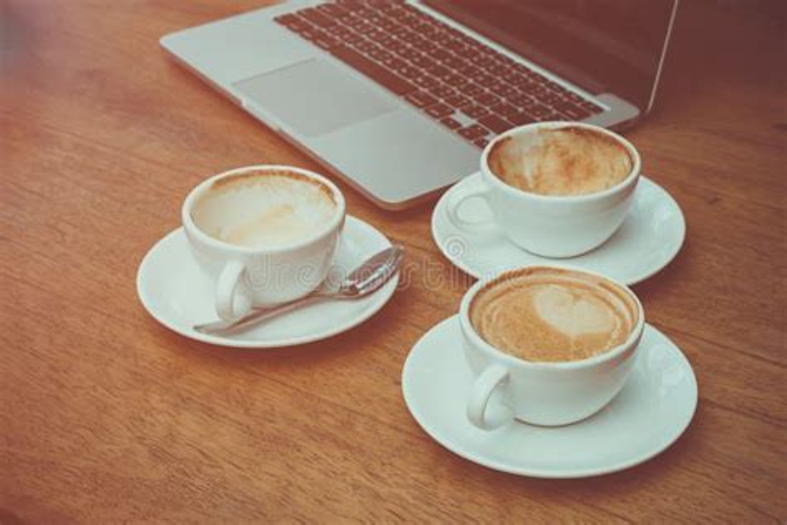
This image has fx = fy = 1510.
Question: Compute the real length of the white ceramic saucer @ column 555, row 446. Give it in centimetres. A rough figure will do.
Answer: 14 centimetres

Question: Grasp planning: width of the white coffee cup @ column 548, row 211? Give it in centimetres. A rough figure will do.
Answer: 11 centimetres

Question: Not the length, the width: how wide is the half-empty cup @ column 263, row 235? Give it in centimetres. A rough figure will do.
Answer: 9 centimetres

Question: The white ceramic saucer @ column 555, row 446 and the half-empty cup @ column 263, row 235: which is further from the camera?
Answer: the half-empty cup

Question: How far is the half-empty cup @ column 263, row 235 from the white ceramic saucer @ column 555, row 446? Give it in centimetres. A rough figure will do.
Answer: 22 centimetres

